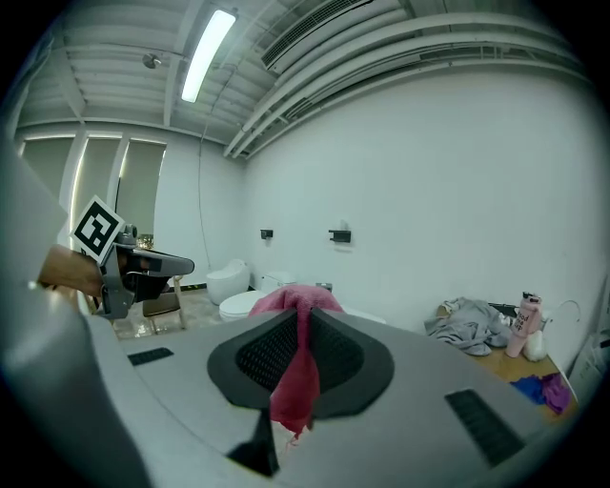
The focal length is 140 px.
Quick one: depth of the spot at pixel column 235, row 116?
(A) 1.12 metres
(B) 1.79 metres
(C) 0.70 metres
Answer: B
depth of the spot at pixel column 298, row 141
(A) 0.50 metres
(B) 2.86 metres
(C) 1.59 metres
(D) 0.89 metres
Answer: C
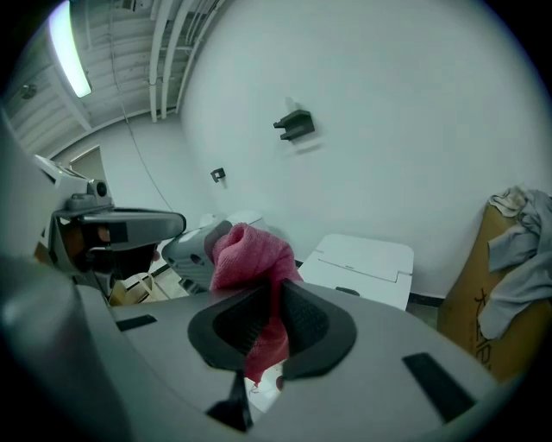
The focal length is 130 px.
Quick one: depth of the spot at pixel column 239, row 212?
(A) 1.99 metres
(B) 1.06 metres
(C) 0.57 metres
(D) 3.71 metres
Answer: B
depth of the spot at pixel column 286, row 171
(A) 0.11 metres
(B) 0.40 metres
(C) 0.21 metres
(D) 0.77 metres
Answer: D
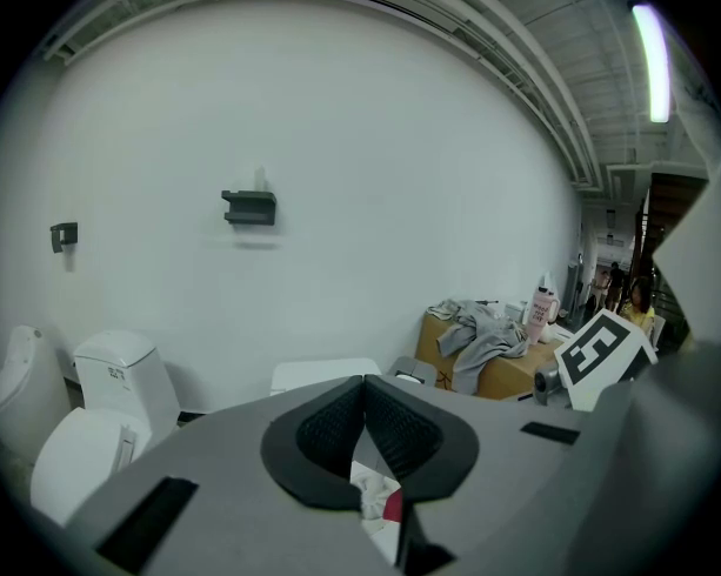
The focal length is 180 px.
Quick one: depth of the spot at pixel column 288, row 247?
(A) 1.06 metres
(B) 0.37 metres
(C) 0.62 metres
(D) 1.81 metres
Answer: C
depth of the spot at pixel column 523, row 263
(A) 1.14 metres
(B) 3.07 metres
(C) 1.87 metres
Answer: A
